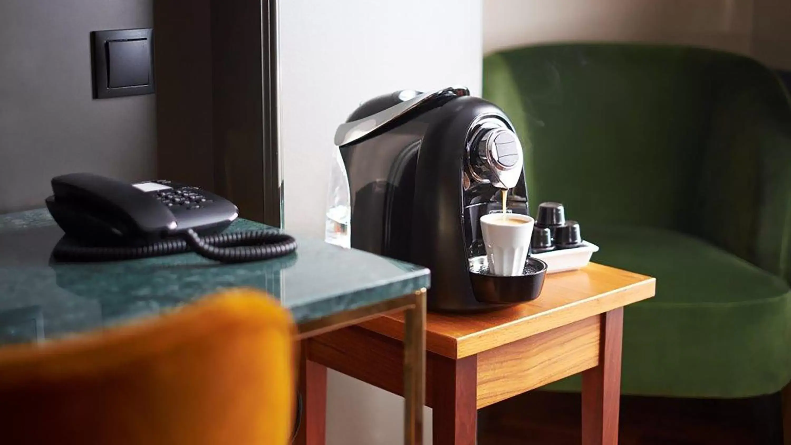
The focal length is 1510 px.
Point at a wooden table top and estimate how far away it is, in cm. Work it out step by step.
Location: (528, 314)
Endpoints: (365, 326), (654, 279)
Size in the image = sqrt((654 - 365)^2 + (326 - 279)^2) = 293 px
True size ≈ 34.4 cm
Depth = focal length * true size / size in the image = 1510 * 34.4 / 293 = 177.3 cm
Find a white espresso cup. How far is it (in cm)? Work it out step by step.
Location: (507, 242)
Endpoints: (506, 213), (507, 276)
Size in the image = sqrt((507 - 506)^2 + (276 - 213)^2) = 63 px
True size ≈ 7.1 cm
Depth = focal length * true size / size in the image = 1510 * 7.1 / 63 = 170.2 cm
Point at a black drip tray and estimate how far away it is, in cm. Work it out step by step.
Location: (506, 284)
Endpoints: (471, 282), (543, 282)
Size in the image = 543 - 471 = 72 px
True size ≈ 8.2 cm
Depth = focal length * true size / size in the image = 1510 * 8.2 / 72 = 172.0 cm
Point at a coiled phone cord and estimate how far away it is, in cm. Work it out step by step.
Location: (192, 242)
Endpoints: (52, 252), (294, 242)
Size in the image = sqrt((294 - 52)^2 + (252 - 242)^2) = 242 px
True size ≈ 24.3 cm
Depth = focal length * true size / size in the image = 1510 * 24.3 / 242 = 151.6 cm
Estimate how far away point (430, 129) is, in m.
1.715
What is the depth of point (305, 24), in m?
1.974
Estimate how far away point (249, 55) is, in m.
1.869
